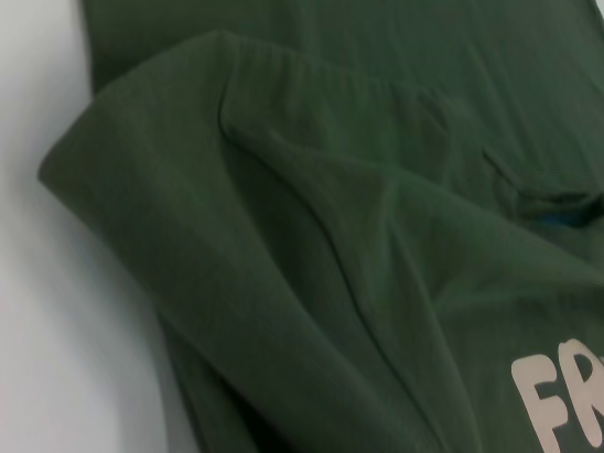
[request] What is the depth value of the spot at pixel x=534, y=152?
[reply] 41.1 centimeters.
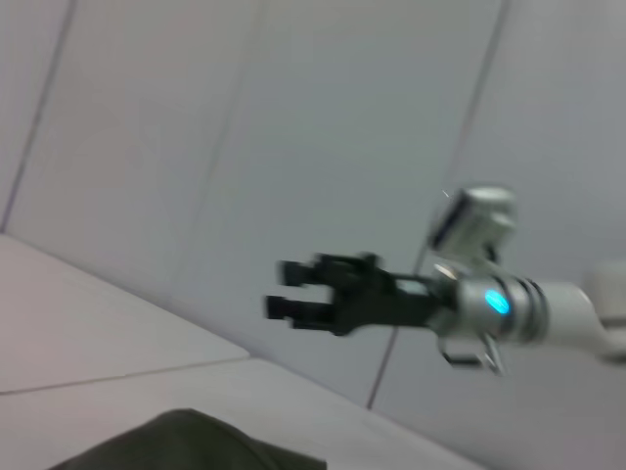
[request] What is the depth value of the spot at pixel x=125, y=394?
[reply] 57.3 centimeters.
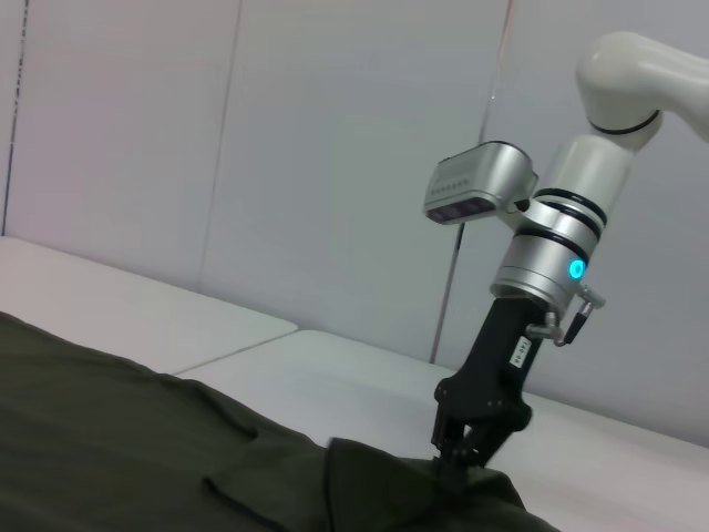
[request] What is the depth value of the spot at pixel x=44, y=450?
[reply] 47.2 centimeters.
